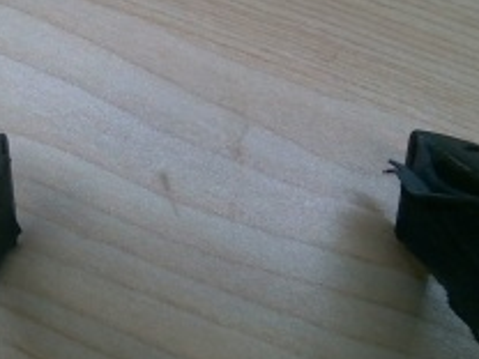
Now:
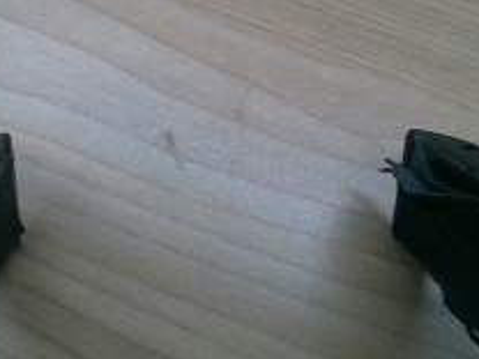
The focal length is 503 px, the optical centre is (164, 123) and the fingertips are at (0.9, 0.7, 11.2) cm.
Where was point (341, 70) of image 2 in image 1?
[344, 103]
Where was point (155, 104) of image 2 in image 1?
[149, 143]
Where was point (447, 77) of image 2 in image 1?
[454, 109]
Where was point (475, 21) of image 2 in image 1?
out of view
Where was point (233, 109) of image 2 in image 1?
[231, 147]
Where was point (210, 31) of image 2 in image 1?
[206, 62]
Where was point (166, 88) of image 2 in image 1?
[161, 125]
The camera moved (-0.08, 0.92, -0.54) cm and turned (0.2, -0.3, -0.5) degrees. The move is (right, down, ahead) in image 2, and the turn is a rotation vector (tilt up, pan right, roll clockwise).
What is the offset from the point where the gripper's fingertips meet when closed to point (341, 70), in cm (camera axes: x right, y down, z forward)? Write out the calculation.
Match in image 1: (344, 103)
Lens distortion: small
Corrected for the turn = (344, 103) rotated by (-0.2, 0.3, 0.5) degrees = (347, 106)
Disparity in y = 106 − 70 = 36 px
Pixels from centre = 106 − 123 = -17 px
Depth = (focal length × move down − pixels from centre × move ahead) / disparity = (503 × 0.92 − (-17) × (-0.54)) / 36 = (462.76 − 9.18) / 36 = 453.58 / 36 = 12.6 cm
Right of the camera = (x − centre x) × depth / focal length = (341 − 164) × 12.6 / 503 = 4.4 cm
Down from the camera = (y − centre y) × depth / focal length = (70 − 123) × 12.6 / 503 = -1.3 cm
From the fingertips = (right, down, depth) − fingertips = (4.4, -1.3, 12.6) − (0.9, 0.7, 11.2) = (3.5, -2.0, 1.4) cm
Between the fingers? no
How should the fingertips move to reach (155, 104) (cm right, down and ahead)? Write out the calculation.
Match in image 1: (149, 143)
Lens distortion: small
Corrected for the turn = (149, 143) rotated by (-0.2, 0.3, 0.5) degrees = (151, 145)
Disparity in y = 145 − 104 = 41 px
Pixels from centre = 145 − 123 = 22 px
Depth = (focal length × move down − pixels from centre × move ahead) / disparity = (503 × 0.92 − 22 × (-0.54)) / 41 = (462.76 − (-11.88)) / 41 = 474.64 / 41 = 11.6 cm
Right of the camera = (x − centre x) × depth / focal length = (155 − 164) × 11.6 / 503 = -0.2 cm
Down from the camera = (y − centre y) × depth / focal length = (104 − 123) × 11.6 / 503 = -0.4 cm
From the fingertips = (right, down, depth) − fingertips = (-0.2, -0.4, 11.6) − (0.9, 0.7, 11.2) = (-1.1, -1.1, 0.4) cm
Between the fingers? maybe
